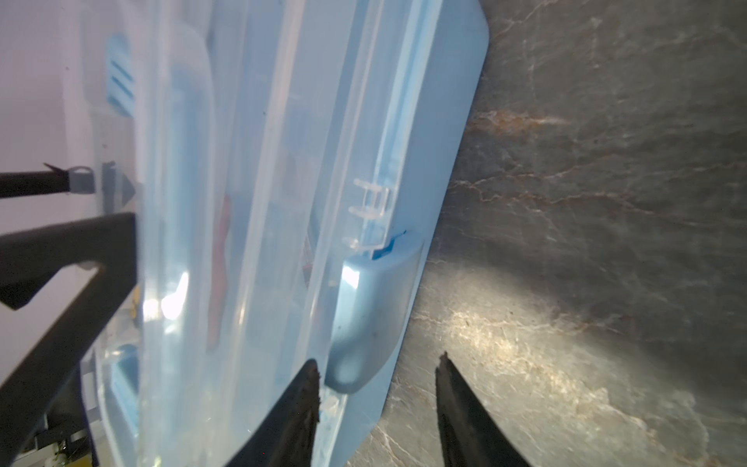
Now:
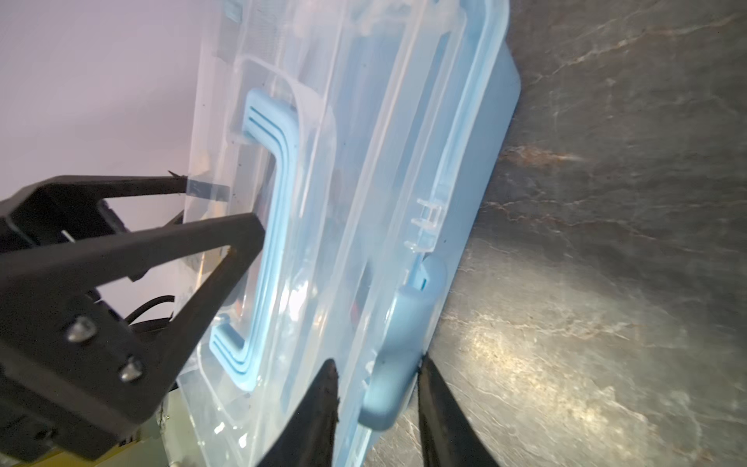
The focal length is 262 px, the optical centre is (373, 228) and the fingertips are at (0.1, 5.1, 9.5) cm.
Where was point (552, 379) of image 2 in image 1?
[537, 382]
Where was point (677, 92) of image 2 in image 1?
[677, 28]
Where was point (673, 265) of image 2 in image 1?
[674, 243]
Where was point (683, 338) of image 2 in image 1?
[686, 330]
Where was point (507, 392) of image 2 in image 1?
[488, 397]
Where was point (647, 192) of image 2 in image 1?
[642, 157]
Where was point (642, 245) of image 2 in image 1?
[638, 222]
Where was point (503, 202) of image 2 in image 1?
[474, 180]
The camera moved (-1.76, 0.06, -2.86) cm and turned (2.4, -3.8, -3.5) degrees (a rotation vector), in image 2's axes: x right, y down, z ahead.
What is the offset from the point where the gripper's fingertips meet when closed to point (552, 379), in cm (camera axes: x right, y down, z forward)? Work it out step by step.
In image 1: (537, 382)
Lens distortion: small
With the camera's turn undone = (537, 382) rotated by (-2.4, 3.8, 3.5) degrees = (556, 416)
Disparity in y = 416 - 379 = 37 px
Pixels from centre = 416 - 228 = 188 px
Depth = (focal length × move down - pixels from centre × move ahead) / disparity = (262 × 0.06 - 188 × (-2.86)) / 37 = (15.72 - (-537.68)) / 37 = 553.4 / 37 = 15.0 cm
Right of the camera ≈ 10.2 cm
Down from the camera ≈ 8.1 cm
From the fingertips = (right, down, depth) - fingertips = (10.2, 8.1, 15.0) - (0.1, 5.1, 9.5) = (10.1, 3.0, 5.5) cm
Is that point where the fingertips would close? no
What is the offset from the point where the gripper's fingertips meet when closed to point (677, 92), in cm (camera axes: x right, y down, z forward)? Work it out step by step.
In image 1: (677, 28)
Lens distortion: small
With the camera's turn undone = (677, 28) rotated by (-2.4, 3.8, 3.5) degrees = (723, 49)
Disparity in x = 723 - 677 = 46 px
Pixels from centre = 723 - 373 = 350 px
Depth = (focal length × move right - pixels from centre × move ahead) / disparity = (262 × (-1.76) - 350 × (-2.86)) / 46 = (-461.12 - (-1001)) / 46 = 539.88 / 46 = 11.7 cm
Right of the camera ≈ 13.6 cm
Down from the camera ≈ -5.6 cm
From the fingertips = (right, down, depth) - fingertips = (13.6, -5.6, 11.7) - (0.1, 5.1, 9.5) = (13.5, -10.7, 2.2) cm
Is that point where the fingertips would close? no
